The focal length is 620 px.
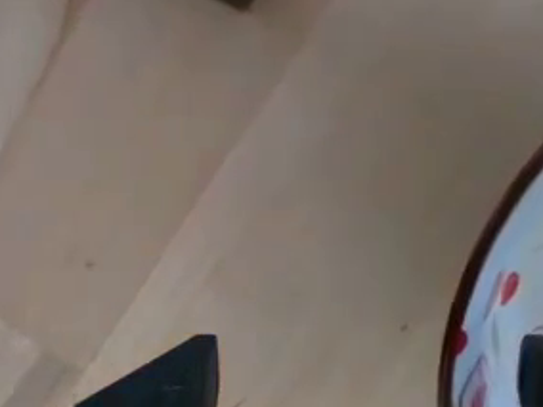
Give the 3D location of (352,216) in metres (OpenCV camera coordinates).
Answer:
(0.019, 0.003, 0.141)

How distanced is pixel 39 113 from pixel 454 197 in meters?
0.096

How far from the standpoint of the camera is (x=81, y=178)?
147 mm

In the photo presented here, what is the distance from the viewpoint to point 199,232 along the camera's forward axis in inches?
5.76

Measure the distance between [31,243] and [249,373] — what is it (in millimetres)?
62

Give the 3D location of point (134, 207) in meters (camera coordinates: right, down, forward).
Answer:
(-0.032, 0.001, 0.147)

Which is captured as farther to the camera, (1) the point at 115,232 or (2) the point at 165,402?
(1) the point at 115,232

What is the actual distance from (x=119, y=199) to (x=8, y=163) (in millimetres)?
27

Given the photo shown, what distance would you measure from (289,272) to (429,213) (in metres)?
0.035

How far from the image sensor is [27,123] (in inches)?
5.71

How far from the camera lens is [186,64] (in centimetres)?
14.1

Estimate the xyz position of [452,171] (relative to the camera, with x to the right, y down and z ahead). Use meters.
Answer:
(0.040, -0.007, 0.136)

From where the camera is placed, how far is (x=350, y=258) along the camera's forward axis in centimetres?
14.3

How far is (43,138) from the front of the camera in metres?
0.146

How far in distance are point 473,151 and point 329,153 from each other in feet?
0.103

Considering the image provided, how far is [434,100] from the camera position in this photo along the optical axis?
5.30 inches

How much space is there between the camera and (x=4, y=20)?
0.462 ft

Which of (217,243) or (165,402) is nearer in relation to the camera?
(165,402)

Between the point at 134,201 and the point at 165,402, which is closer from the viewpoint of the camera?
the point at 165,402

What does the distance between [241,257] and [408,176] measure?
4.3 centimetres

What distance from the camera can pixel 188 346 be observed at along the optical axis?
96 millimetres
